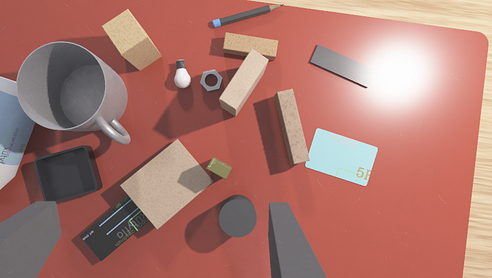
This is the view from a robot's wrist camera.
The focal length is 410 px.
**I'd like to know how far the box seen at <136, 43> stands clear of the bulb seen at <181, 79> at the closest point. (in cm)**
2.1cm.

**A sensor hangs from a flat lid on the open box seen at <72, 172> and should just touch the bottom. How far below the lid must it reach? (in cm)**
1.7cm.

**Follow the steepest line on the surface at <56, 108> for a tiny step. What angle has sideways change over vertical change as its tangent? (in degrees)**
3 deg.

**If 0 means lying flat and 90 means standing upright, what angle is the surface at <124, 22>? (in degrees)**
0 deg.

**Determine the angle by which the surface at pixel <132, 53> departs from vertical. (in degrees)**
0 deg.

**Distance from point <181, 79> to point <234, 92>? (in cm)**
10.1cm.

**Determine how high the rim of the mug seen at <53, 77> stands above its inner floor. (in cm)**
9.8cm.

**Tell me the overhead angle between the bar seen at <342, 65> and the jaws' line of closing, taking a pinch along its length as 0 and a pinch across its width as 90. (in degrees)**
23 deg.

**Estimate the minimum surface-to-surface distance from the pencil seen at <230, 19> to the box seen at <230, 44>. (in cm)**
1.5cm.

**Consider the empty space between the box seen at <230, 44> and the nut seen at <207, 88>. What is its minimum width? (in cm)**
2.7cm.

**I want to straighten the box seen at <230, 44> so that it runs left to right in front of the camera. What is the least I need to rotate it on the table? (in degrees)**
9 deg.

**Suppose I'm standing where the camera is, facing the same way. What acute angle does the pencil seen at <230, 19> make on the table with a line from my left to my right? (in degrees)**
16 deg.

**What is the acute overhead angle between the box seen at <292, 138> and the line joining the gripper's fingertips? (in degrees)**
76 deg.

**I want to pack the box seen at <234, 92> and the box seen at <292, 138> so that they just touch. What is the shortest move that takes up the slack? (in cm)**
2.7cm.

